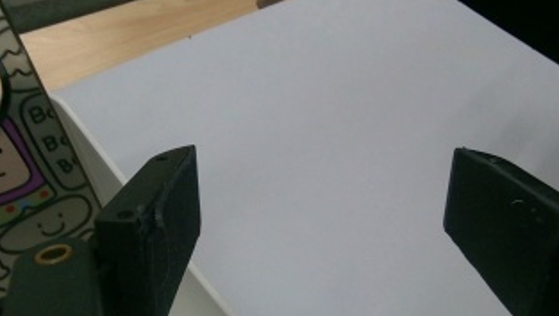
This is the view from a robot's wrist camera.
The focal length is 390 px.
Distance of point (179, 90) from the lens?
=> Approx. 13.9 in.
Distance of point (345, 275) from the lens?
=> Approx. 11.0 in.
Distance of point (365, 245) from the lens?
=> Approx. 11.8 in.
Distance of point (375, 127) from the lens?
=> Approx. 14.9 in.
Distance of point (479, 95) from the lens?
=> Approx. 17.6 in.
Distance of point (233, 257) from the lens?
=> Approx. 10.6 in.
